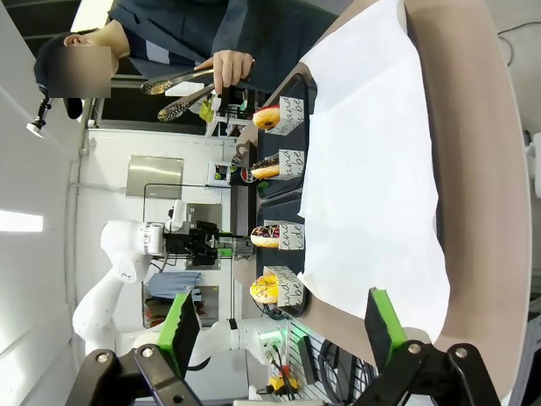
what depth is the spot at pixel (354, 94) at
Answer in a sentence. From the lens, the spot at pixel (354, 94) is about 0.42 m away.
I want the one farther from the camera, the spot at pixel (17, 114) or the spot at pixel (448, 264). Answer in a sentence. Comparing how far the spot at pixel (17, 114) and the spot at pixel (448, 264) are from the camera, the farther is the spot at pixel (17, 114).
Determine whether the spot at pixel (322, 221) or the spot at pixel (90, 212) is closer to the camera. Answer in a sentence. Looking at the spot at pixel (322, 221) and the spot at pixel (90, 212), what sits nearer the lens is the spot at pixel (322, 221).
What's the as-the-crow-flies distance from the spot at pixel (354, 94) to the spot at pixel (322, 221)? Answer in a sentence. The real-world distance between the spot at pixel (354, 94) and the spot at pixel (322, 221) is approximately 0.20 m.
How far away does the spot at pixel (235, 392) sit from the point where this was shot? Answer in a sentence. From the viewpoint of this photo, the spot at pixel (235, 392) is 3.70 m away.
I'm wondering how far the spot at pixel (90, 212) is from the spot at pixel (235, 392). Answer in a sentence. As the crow flies, the spot at pixel (235, 392) to the spot at pixel (90, 212) is 3.02 m.
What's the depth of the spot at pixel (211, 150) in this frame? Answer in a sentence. Relative to the camera, the spot at pixel (211, 150) sits at a depth of 4.18 m.
